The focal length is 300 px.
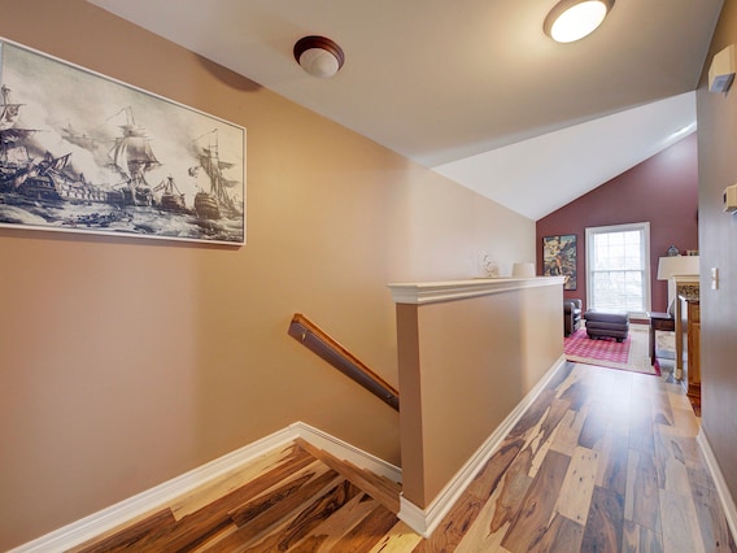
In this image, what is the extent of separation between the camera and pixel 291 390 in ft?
6.54

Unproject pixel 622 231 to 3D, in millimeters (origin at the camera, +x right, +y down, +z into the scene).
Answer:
(5396, -954, 6286)

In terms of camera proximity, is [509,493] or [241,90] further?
[241,90]

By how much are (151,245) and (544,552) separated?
2.12 meters

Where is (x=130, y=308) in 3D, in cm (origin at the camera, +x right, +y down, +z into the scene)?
(-108, 14, 138)

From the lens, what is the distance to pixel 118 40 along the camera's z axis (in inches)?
52.9

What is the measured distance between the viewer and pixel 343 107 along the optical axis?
82.2 inches

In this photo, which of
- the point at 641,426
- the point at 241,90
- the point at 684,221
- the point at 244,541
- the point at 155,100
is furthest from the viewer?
the point at 684,221

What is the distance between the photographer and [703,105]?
1.62 metres

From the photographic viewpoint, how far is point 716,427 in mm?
1510

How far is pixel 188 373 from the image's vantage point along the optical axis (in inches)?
61.1

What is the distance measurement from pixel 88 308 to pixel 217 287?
0.51 meters

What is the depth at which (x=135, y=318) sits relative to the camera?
1.39 meters

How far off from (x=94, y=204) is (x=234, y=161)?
0.66 metres

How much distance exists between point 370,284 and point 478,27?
5.80 feet

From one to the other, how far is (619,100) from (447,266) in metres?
2.13

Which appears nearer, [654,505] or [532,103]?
[654,505]

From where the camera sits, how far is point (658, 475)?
1.56 meters

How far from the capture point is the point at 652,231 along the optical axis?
19.3ft

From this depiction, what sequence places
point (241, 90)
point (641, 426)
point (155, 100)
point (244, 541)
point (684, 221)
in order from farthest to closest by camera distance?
point (684, 221)
point (641, 426)
point (241, 90)
point (155, 100)
point (244, 541)

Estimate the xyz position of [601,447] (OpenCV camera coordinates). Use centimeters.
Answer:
(145, 106, 184)

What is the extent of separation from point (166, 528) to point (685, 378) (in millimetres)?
4002
